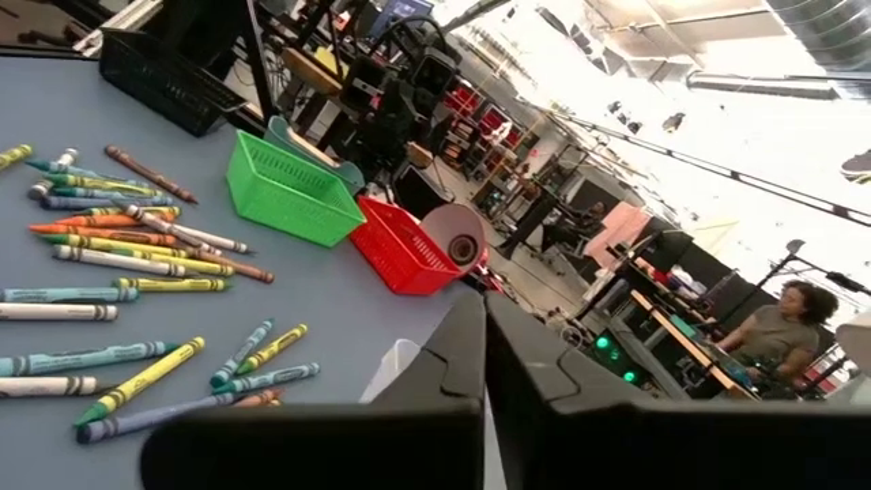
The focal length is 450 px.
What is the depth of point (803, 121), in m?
3.153
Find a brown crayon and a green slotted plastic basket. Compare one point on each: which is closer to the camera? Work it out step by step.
Brown crayon: pixel (116, 154), depth: about 39.4 cm
Green slotted plastic basket: pixel (291, 196), depth: about 49.1 cm
Compare the depths: 39.4 < 49.1
Closer: brown crayon
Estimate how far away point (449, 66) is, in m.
0.574
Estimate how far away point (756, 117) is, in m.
3.404
